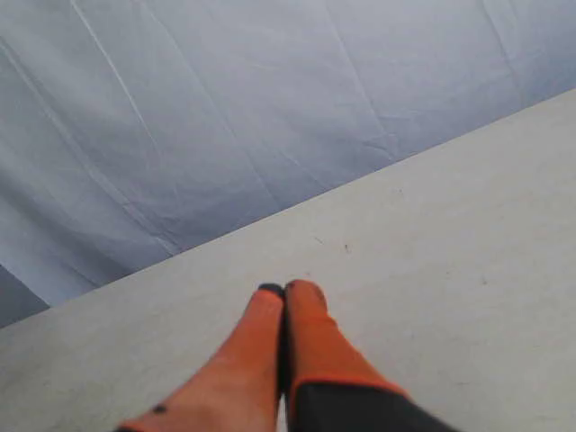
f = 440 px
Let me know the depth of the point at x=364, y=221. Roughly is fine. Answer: about 55 cm
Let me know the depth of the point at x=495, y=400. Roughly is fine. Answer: about 29 cm
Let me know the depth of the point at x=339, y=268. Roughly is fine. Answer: about 50 cm
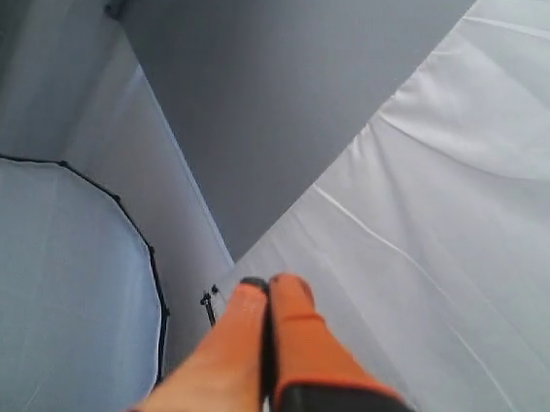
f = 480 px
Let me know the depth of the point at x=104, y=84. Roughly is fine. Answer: about 108 cm
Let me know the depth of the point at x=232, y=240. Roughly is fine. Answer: about 62 cm
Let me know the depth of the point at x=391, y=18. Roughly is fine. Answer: about 48 cm
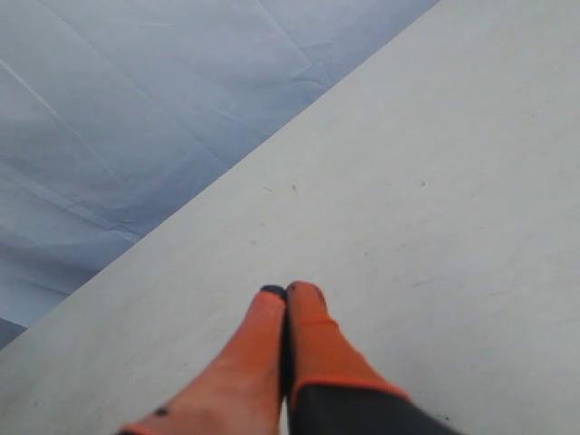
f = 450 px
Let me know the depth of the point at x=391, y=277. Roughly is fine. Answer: about 34 cm
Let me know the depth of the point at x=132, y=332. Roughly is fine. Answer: about 55 cm
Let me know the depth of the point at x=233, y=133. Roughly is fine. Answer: about 76 cm
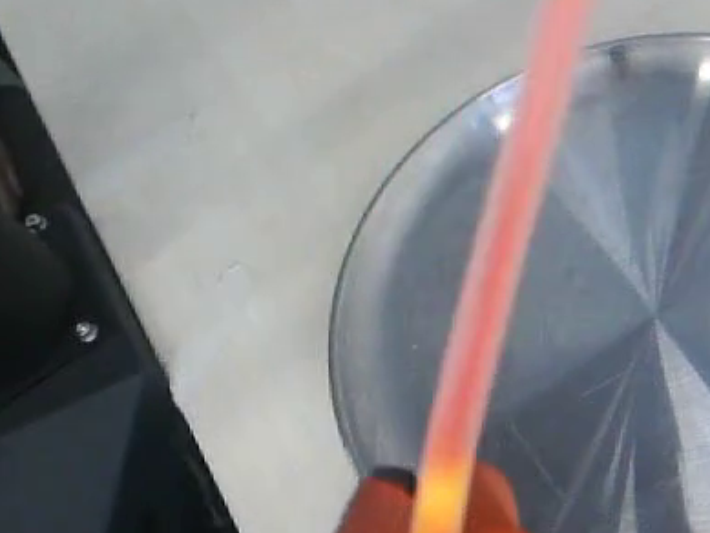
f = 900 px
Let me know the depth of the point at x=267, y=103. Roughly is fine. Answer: about 46 cm
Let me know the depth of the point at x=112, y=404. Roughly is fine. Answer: about 38 cm
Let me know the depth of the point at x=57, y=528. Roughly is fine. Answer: about 37 cm
